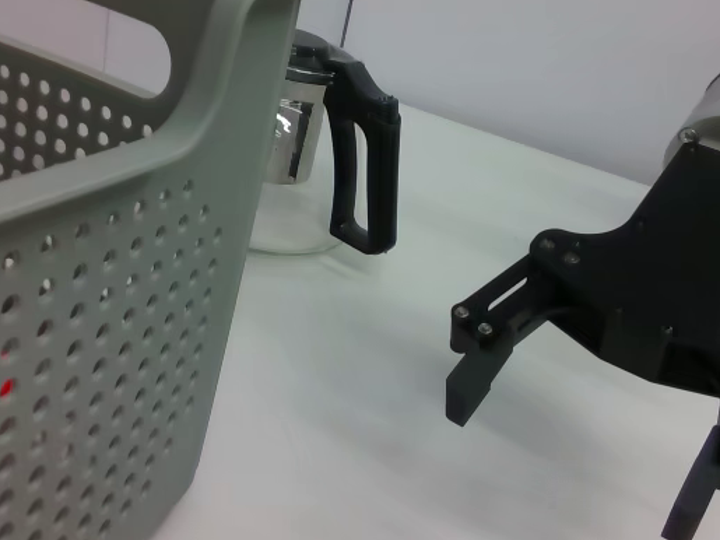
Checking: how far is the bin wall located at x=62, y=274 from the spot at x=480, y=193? About 0.528 m
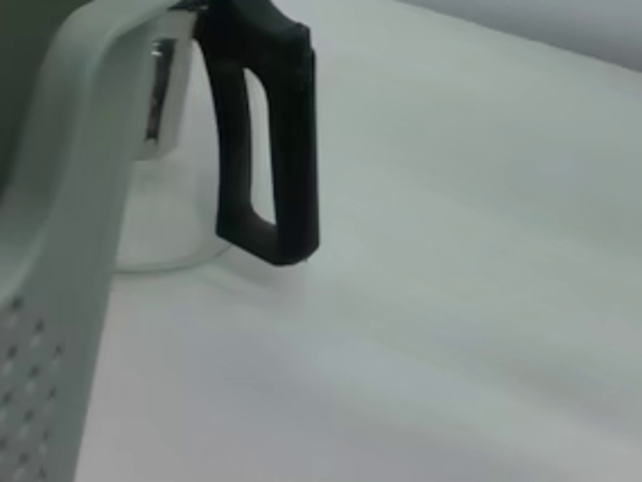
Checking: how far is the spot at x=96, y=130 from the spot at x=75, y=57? About 0.023 m
